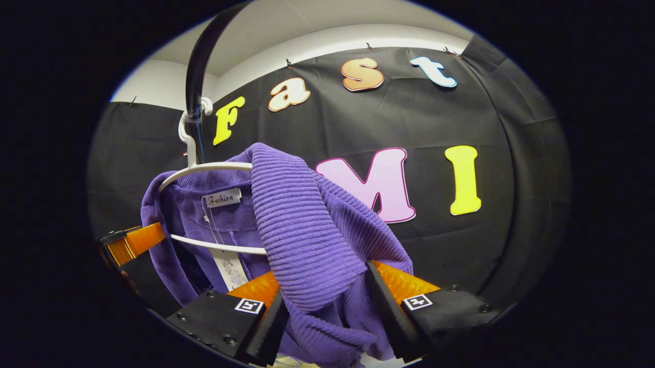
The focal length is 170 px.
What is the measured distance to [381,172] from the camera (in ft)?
1.791

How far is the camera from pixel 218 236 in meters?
0.138

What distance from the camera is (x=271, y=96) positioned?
2.293ft

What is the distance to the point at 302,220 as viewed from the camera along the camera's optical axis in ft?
0.286

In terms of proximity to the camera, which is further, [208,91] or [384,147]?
[208,91]

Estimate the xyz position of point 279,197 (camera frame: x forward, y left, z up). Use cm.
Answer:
(8.9, 2.7, -0.6)

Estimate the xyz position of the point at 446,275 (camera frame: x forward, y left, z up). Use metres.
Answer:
(0.451, -0.496, -0.416)

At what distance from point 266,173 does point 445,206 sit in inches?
23.86

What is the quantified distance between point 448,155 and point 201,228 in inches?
27.75

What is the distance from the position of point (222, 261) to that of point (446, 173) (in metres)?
0.665

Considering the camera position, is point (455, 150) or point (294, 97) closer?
point (455, 150)

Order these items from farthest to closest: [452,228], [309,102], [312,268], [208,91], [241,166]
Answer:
[208,91] → [309,102] → [452,228] → [241,166] → [312,268]

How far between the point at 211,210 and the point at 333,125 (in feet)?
1.889

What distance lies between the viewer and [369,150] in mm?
561

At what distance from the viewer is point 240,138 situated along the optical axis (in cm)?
73.1

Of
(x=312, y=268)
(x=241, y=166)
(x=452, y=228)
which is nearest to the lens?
(x=312, y=268)

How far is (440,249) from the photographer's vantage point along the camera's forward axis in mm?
473

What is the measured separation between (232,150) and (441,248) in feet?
3.591

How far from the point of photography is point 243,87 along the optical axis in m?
0.767

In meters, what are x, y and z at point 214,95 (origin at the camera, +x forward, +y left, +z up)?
(1.170, 1.238, 1.140)

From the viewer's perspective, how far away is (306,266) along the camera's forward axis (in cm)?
7.7

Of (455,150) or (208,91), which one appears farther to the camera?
(208,91)

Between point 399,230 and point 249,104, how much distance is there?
101.5 cm
